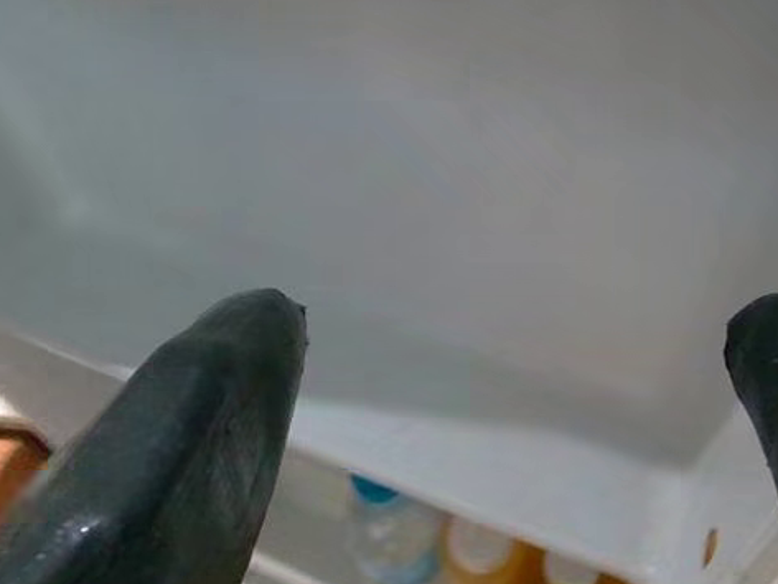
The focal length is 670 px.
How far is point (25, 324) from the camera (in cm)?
30.0
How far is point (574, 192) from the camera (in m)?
0.192
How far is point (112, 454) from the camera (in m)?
0.060
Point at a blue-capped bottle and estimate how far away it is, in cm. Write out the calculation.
Pixel: (394, 532)
Edge pixels: (348, 532), (440, 538)
Size in pixels = √((440 - 348)² + (538 - 532)²) = 92 px
Physical size ≈ 5.7 cm
Depth = focal length · physical size / size in pixels = 670 · 5.7 / 92 = 41.5 cm
